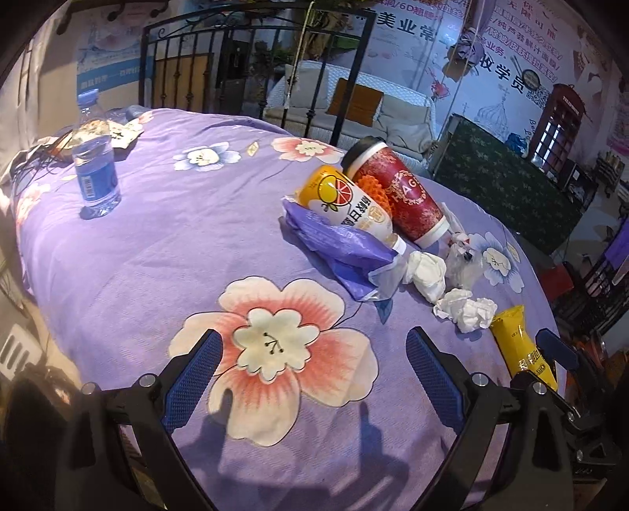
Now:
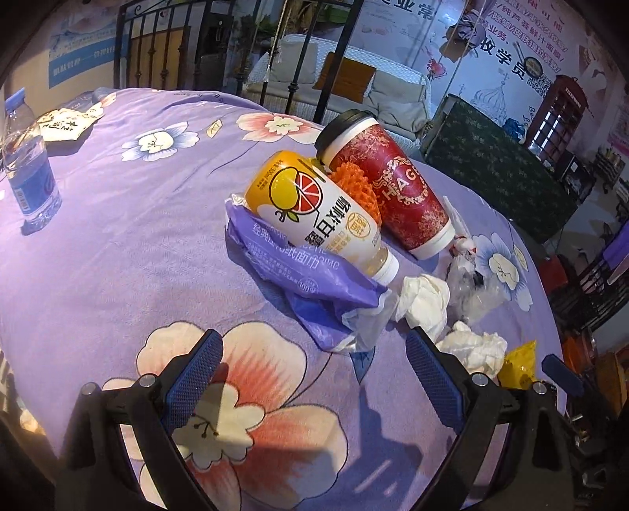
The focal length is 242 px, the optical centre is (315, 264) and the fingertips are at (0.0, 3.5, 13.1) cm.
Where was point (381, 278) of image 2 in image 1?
[394, 248]
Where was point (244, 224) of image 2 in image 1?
[299, 212]
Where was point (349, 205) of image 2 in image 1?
[370, 201]
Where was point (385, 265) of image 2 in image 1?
[396, 243]
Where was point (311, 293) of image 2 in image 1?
[348, 254]
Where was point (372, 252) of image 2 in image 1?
[387, 232]
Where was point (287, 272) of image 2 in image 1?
[332, 241]
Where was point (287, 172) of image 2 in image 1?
[329, 178]
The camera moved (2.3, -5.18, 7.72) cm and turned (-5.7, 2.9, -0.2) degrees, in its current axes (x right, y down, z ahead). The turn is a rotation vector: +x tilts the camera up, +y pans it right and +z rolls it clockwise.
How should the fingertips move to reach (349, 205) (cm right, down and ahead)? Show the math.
Same point in image 1: (370, 201)
Lens distortion: too large to triangulate
Depth ~ 17.8 cm
Right of the camera = (x - centre x) * depth / focal length = (349 - 315) * 17.8 / 242 = 2.5 cm
Down from the camera = (y - centre y) * depth / focal length = (205 - 264) * 17.8 / 242 = -4.3 cm
From the fingertips = (right, down, depth) - fingertips = (2.5, -4.3, 17.8) - (0.0, 3.5, 13.1) = (2.5, -7.8, 4.7) cm
Between the fingers? no
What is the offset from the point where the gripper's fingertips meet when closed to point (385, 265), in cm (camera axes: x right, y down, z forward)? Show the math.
Same point in image 1: (396, 243)
Lens distortion: small
With the camera's turn undone = (396, 243) rotated by (5.7, -2.9, 0.2) degrees = (384, 219)
Disparity in y = 219 - 265 = -46 px
Pixels from centre = 219 - 264 = -45 px
Depth = (focal length * move down - pixels from centre * move ahead) / disparity = (242 * (-5.18) - (-45) * 7.72) / (-46) = (-1253.56 - (-347.4)) / (-46) = -906.16 / (-46) = 19.7 cm
Right of the camera = (x - centre x) * depth / focal length = (385 - 315) * 19.7 / 242 = 5.7 cm
Down from the camera = (y - centre y) * depth / focal length = (265 - 264) * 19.7 / 242 = 0.1 cm
From the fingertips = (right, down, depth) - fingertips = (5.7, 0.1, 19.7) - (0.0, 3.5, 13.1) = (5.7, -3.4, 6.6) cm
Between the fingers? no
